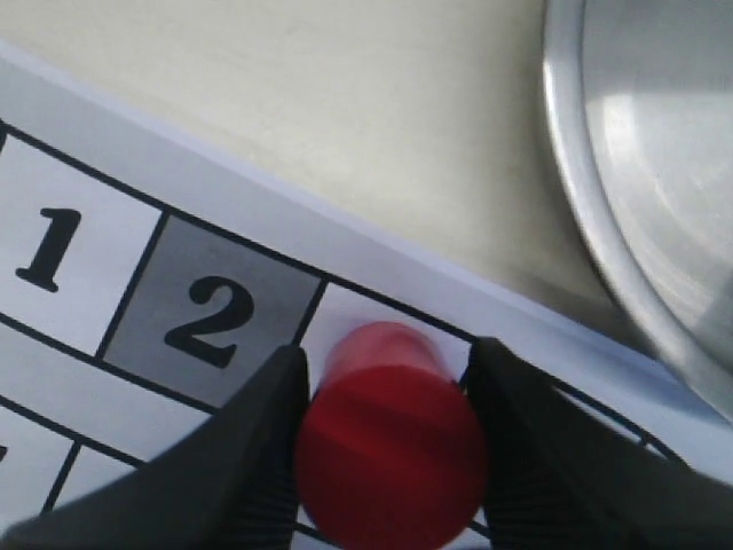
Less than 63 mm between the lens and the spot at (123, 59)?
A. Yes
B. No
B
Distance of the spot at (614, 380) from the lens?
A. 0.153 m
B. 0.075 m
A
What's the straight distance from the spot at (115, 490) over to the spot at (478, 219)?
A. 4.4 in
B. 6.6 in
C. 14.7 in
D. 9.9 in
A
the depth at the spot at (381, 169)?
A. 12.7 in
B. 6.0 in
B
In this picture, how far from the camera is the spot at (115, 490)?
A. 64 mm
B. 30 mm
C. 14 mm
A
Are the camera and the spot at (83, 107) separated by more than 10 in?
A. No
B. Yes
A
